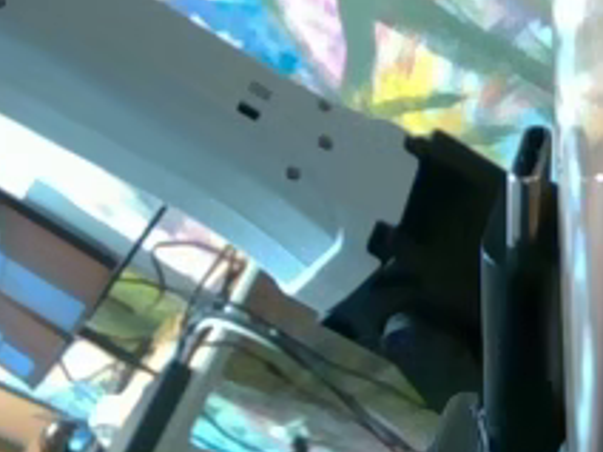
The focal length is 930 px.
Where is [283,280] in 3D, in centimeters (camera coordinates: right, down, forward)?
(-0.5, 1.9, 35.5)

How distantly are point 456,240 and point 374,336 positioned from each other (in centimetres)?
4.8

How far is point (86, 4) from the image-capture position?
32.5 cm

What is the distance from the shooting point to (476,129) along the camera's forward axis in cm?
123.5

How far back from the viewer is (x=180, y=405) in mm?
1502

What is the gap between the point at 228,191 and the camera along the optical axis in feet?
1.091

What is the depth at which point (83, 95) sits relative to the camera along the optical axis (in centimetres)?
32.1

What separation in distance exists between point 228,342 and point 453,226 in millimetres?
1225

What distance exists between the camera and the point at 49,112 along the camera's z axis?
32.5 centimetres

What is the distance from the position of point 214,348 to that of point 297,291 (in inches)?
47.46

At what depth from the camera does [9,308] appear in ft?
7.262

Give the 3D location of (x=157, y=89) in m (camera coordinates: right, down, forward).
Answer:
(-0.047, -0.047, 0.325)

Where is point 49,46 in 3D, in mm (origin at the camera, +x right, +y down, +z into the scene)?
(-79, -59, 317)

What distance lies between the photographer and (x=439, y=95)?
3.968 ft

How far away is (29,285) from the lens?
182.3cm
